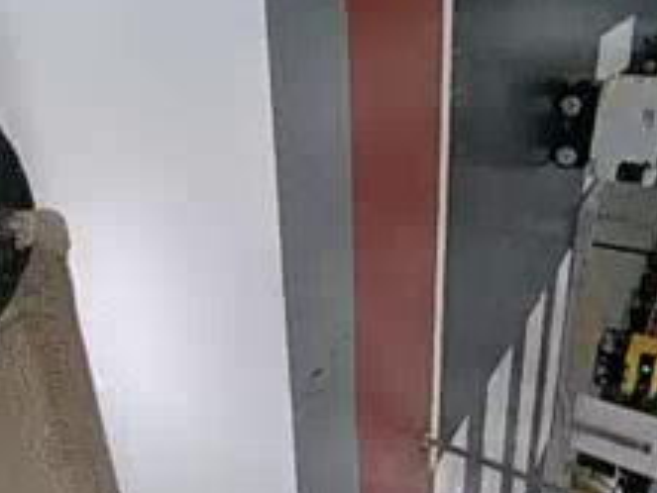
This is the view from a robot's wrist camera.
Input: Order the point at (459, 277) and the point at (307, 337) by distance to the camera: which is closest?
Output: point at (307, 337)
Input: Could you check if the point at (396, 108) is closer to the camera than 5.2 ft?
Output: no
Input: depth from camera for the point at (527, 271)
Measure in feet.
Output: 16.7
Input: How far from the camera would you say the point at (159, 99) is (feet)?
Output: 1.2
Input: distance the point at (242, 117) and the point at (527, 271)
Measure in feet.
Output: 16.2
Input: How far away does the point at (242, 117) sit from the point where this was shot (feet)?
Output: 1.4
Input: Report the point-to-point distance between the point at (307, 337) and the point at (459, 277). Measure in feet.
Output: 5.3
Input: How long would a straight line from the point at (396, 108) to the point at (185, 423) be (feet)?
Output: 7.3
